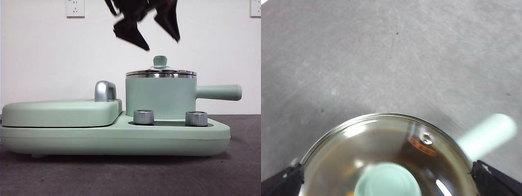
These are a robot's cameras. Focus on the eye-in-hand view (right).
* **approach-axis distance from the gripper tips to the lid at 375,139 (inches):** 3
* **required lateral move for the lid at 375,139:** left
